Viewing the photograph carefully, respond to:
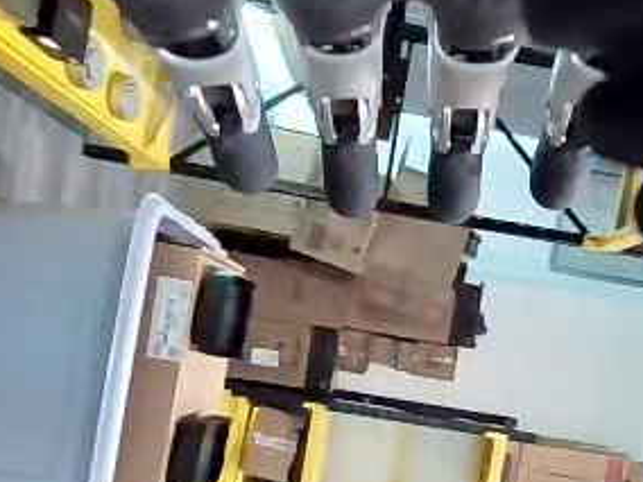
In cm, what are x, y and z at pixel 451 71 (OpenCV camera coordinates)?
(2.9, -3.6, 15.9)

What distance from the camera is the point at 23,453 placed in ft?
3.372

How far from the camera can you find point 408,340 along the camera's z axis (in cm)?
295.6

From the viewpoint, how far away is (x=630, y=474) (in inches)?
106.27

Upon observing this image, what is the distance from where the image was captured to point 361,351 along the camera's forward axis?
2936 mm

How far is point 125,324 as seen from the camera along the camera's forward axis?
1.024m

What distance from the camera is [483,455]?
2.907 meters

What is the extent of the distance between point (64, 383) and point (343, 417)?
7.366 ft

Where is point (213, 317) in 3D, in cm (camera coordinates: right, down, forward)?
(-16.7, 12.2, 111.5)

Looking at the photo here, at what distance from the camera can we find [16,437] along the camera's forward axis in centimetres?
103.4

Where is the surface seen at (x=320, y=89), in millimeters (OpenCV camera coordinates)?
(0, -33, 171)

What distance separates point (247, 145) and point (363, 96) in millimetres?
37

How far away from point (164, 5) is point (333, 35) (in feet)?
0.099

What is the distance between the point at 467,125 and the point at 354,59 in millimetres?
32

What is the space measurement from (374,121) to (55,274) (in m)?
0.962

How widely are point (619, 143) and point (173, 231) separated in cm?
112.1

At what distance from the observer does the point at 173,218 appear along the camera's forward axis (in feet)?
3.713

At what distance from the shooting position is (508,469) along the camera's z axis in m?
2.716
